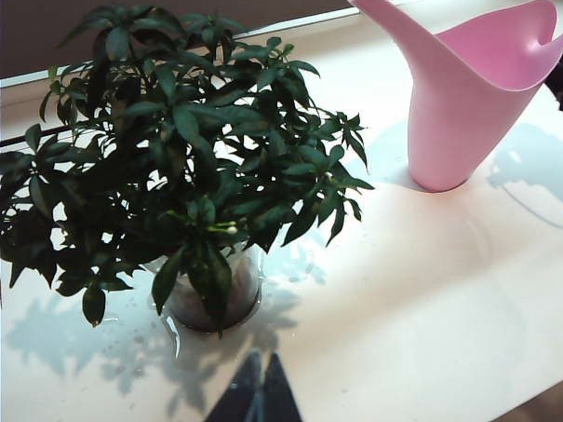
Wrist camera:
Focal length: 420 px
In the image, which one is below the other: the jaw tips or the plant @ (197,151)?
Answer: the jaw tips
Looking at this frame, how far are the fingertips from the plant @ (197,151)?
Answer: 12.4 cm
